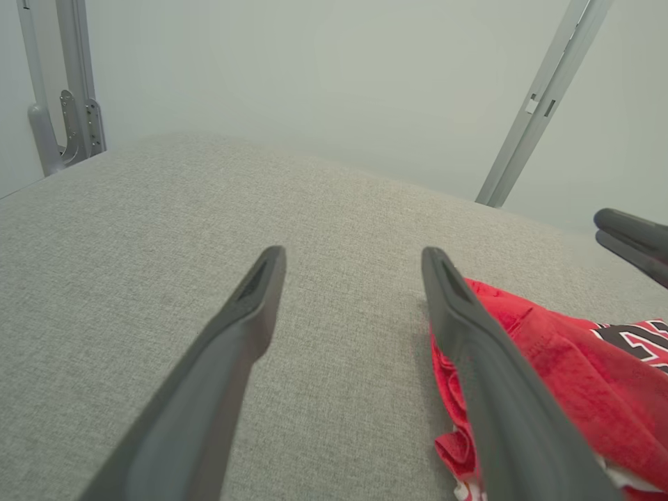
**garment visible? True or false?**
True

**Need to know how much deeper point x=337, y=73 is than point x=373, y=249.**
0.384 m

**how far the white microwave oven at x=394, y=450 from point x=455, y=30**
Not in this picture

